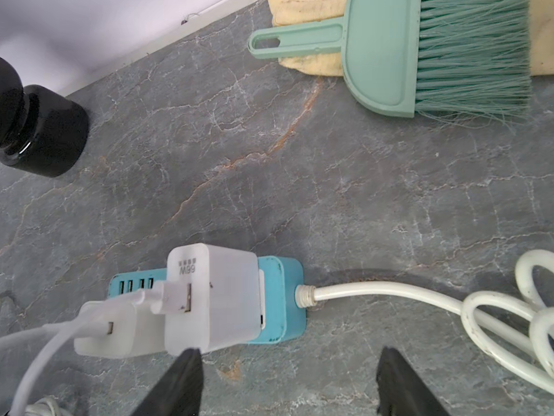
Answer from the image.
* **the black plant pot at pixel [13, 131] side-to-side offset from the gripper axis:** 0.279 m left
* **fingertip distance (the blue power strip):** 0.096 m
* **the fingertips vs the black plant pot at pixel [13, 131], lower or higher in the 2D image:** lower
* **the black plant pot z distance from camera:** 0.322 m
